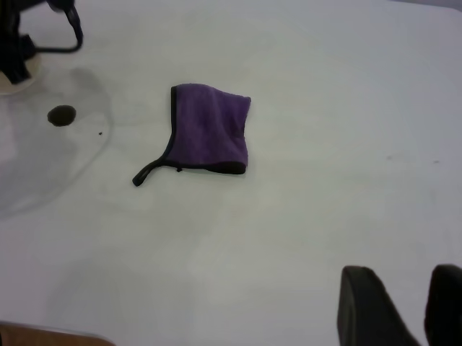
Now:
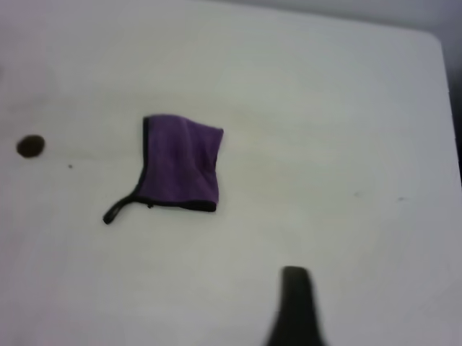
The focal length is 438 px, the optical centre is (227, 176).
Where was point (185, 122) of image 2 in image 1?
[212, 92]
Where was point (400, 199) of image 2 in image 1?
[435, 161]
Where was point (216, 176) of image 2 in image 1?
[245, 141]
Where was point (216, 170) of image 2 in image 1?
[244, 135]
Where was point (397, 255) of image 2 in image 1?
[436, 215]
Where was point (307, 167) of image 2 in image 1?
[337, 133]
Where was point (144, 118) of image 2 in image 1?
[172, 88]
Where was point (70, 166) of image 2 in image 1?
[100, 133]
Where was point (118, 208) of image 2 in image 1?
[148, 172]
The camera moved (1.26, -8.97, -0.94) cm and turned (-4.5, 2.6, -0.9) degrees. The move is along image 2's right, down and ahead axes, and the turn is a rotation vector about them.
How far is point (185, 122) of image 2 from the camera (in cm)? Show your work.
In image 1: (212, 92)
Lens distortion: small
With the camera's turn undone = (212, 92) rotated by (4.5, -2.6, 0.9) degrees = (193, 55)
Disparity in y = 55 − 122 = -67 px
Pixels from centre = 55 − 176 = -121 px
Depth = (focal length × move down − pixels from centre × move ahead) / disparity = (438 × (-8.97) − (-121) × (-0.94)) / (-67) = (-3928.86 − 113.74) / (-67) = -4042.6 / (-67) = 60.3 cm
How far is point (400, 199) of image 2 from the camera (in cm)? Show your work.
In image 1: (435, 161)
Lens distortion: small
With the camera's turn undone = (435, 161) rotated by (4.5, -2.6, 0.9) degrees = (413, 130)
Disparity in y = 130 − 199 = -69 px
Pixels from centre = 130 − 176 = -46 px
Depth = (focal length × move down − pixels from centre × move ahead) / disparity = (438 × (-8.97) − (-46) × (-0.94)) / (-69) = (-3928.86 − 43.24) / (-69) = -3972.1 / (-69) = 57.6 cm
